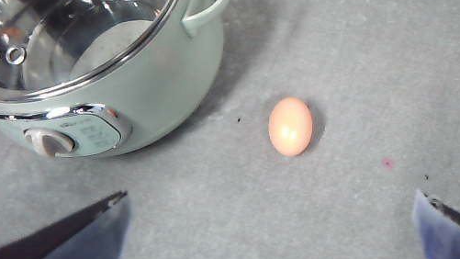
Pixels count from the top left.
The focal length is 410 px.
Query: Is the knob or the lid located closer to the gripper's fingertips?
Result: the knob
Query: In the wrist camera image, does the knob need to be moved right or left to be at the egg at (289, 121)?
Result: right
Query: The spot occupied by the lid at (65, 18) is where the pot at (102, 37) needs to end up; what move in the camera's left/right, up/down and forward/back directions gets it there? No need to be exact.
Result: left 0.03 meters, up 0.01 meters and back 0.03 meters
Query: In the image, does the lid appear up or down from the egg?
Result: up
